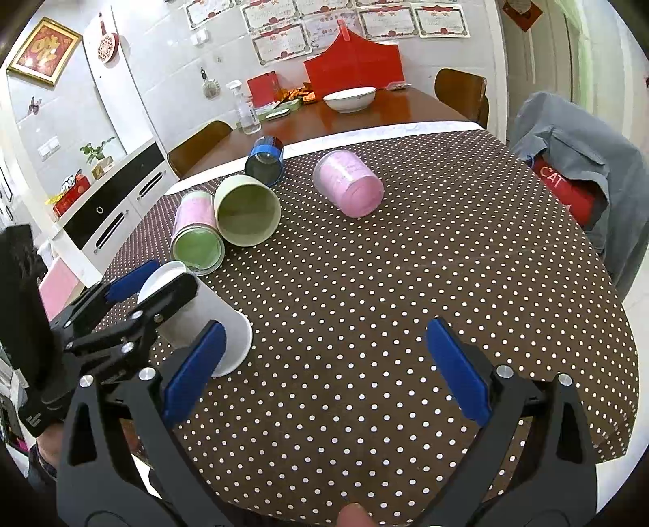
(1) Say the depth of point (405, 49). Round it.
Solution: ~0.90 m
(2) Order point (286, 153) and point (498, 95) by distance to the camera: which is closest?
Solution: Point (286, 153)
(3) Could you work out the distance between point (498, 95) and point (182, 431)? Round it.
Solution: ~1.73 m
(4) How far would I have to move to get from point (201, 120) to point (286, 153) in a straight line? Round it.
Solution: ~1.13 m
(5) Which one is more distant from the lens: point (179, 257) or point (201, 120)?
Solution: Point (201, 120)
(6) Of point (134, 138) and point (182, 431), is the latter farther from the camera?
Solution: No
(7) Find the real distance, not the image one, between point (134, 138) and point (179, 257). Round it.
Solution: ~1.72 m
